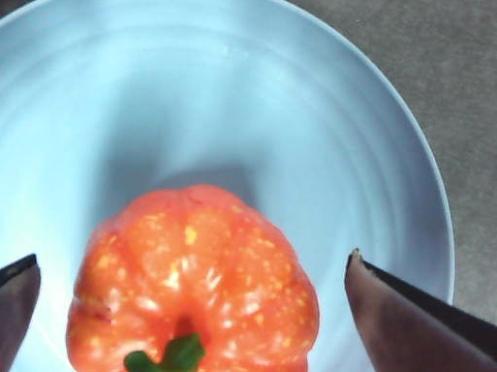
(1) gripper has to go right for the blue plate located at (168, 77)? (Y/N)
Solution: N
(2) Homework: given the wrist camera view, must the robot's hand move up or down to point directly at the blue plate?
Solution: up
(3) Along the approach vector, what's the offset from the TCP to the blue plate? A rough figure will do.
Solution: 6 centimetres
(4) The orange-red pumpkin within 4 centimetres of the fingers' ends? (Y/N)
Solution: Y
